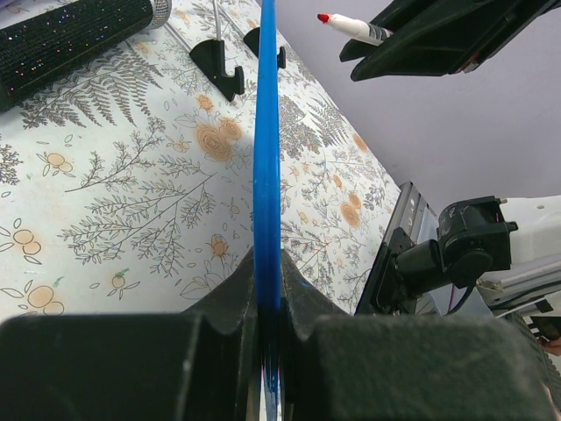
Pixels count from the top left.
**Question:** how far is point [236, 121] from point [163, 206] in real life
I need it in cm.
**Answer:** 16.7

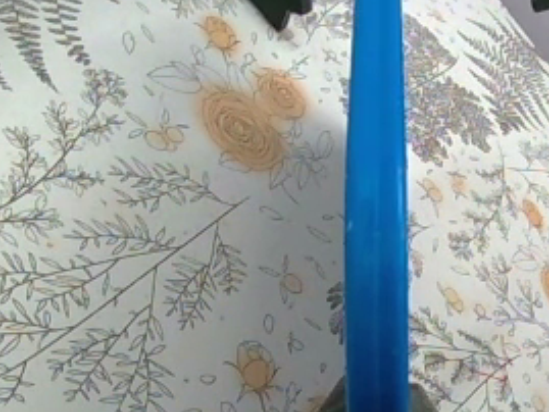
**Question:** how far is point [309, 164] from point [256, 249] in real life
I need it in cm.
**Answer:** 6.8

